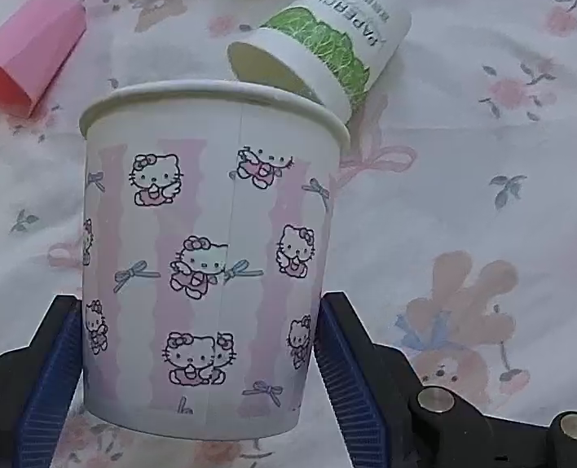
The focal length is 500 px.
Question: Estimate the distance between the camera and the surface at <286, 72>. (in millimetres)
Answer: Somewhere near 215 mm.

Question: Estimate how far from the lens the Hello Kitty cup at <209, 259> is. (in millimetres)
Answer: 94 mm from the camera.

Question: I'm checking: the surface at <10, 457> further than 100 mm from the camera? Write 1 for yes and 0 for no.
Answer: 0

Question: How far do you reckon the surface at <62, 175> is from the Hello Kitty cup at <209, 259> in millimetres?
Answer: Somewhere around 247 mm.

